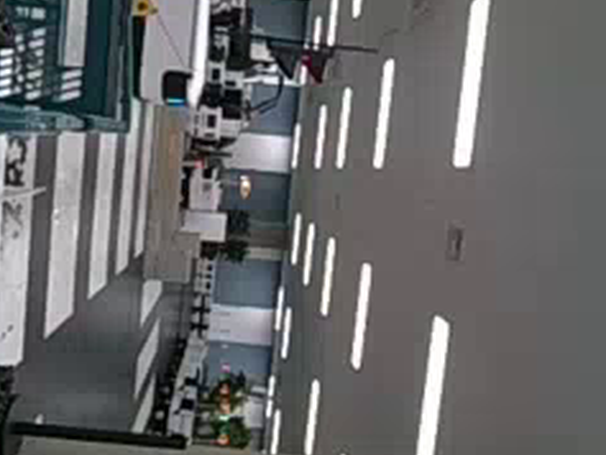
Question: Could you work out the distance between pixel <303, 435> and the crate seen at <118, 19> (cm)? Round it. Use a full sentence.
Answer: Measured point to point, pixel <303, 435> and the crate seen at <118, 19> are 984 centimeters apart.

Question: Give me the direct distance from pixel <479, 95> to pixel <507, 440>. Give it in cm. Round it. Use a full sentence.
Answer: The actual distance between pixel <479, 95> and pixel <507, 440> is close to 231 centimeters.

Question: Estimate the extra distance from the camera to pixel <545, 251> compared with the crate seen at <118, 19>. Give it in cm. Round it. Use a full sentence.
Answer: The depth gap between the crate seen at <118, 19> and the farther pixel <545, 251> is 271 centimeters.

Question: pixel <154, 116> further from lens than pixel <303, 435>
Yes or no?
Answer: No.

Question: What's the depth to pixel <479, 95> (cm)? Round it. Use a full sentence.
Answer: In this image, the depth of pixel <479, 95> is roughly 418 centimeters.

Question: How far off is pixel <177, 405> from whoever took this picture (cm)? Round it. Use a full sentence.
Answer: The estimated depth of pixel <177, 405> from the camera is 918 centimeters.

Question: Relative to pixel <507, 440>, how far back does pixel <274, 328> sit (cm)? Round it. Use a full sentence.
Answer: The depth gap between pixel <507, 440> and the farther pixel <274, 328> is 872 centimeters.

Question: Kindly provide the distance between pixel <177, 405> and pixel <274, 328>. Give it in cm. Round it. Use a full sentence.
Answer: Taking depth into account, pixel <177, 405> and pixel <274, 328> are 337 centimeters apart.

